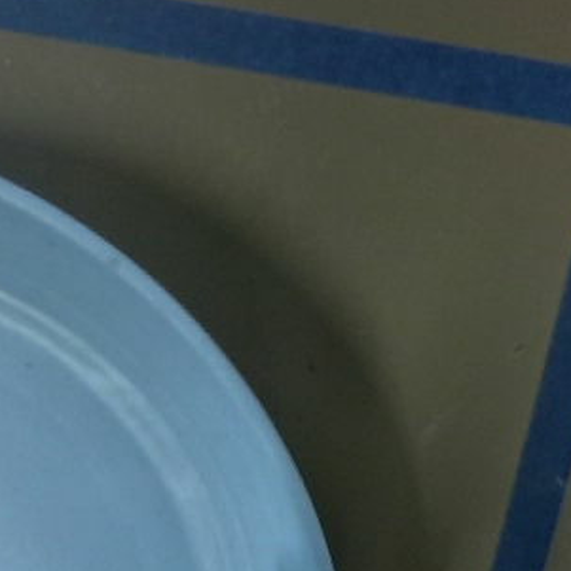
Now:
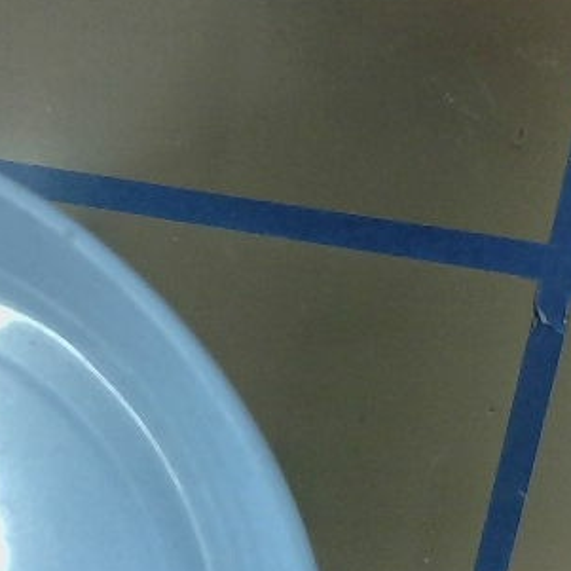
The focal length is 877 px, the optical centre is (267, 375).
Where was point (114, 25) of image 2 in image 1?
out of view
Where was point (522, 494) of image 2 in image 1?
[562, 482]
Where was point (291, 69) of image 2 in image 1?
out of view
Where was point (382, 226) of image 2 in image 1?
[354, 43]
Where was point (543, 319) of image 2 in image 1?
out of view
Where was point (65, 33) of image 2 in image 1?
out of view
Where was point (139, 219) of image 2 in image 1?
out of view
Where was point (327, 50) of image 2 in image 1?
out of view
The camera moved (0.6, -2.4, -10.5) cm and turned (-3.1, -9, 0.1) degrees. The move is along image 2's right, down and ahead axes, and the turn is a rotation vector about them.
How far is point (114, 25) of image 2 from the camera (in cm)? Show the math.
In image 1: out of view, so can't triangulate
Estimated depth: about 25.4 cm
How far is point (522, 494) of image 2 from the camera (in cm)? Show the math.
In image 1: (562, 482)
Lens distortion: small
Without the rotation = (562, 482) rotated by (3.1, 9, -0.1) degrees = (723, 439)
Parallax in x = 723 - 522 = 201 px
Pixels from centre = 723 - 267 = 456 px
Depth = (focal length * move right - pixels from centre * move ahead) / parallax = (877 * 0.6 - 456 * (-10.5)) / 201 = (526.2 - (-4788)) / 201 = 5314.2 / 201 = 26.4 cm
